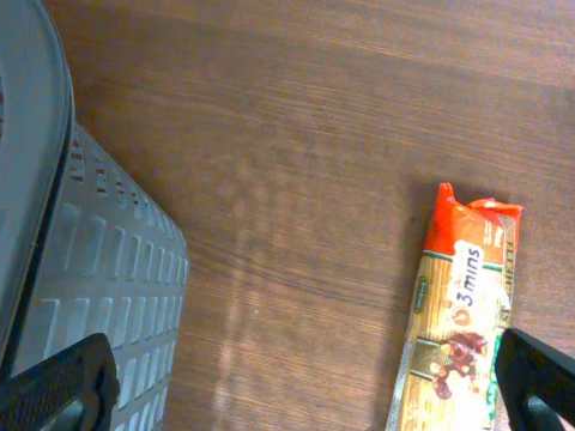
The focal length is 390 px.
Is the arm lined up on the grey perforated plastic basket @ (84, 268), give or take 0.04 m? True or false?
False.
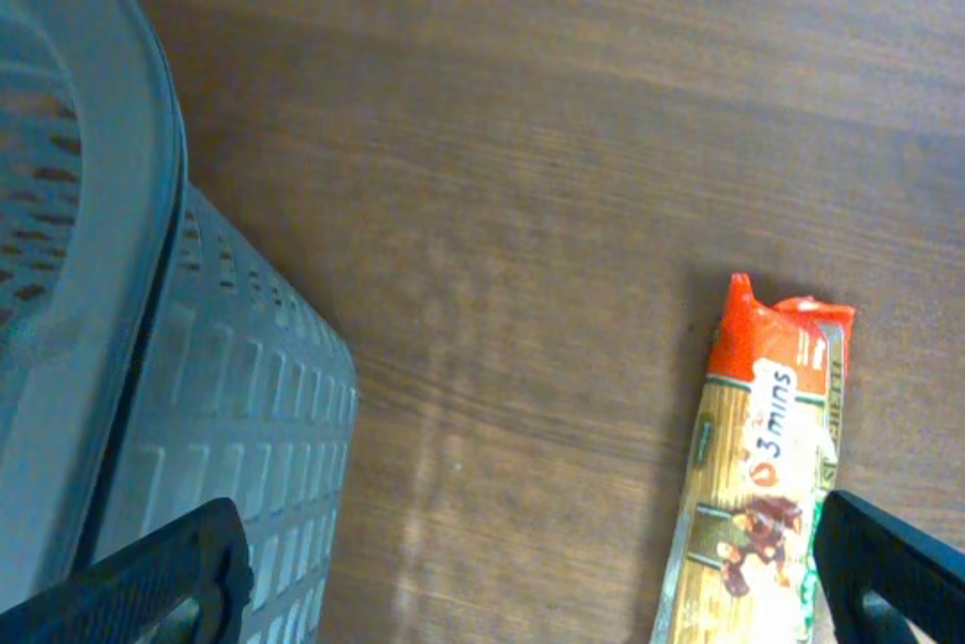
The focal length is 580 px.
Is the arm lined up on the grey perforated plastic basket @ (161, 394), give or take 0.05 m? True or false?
False.
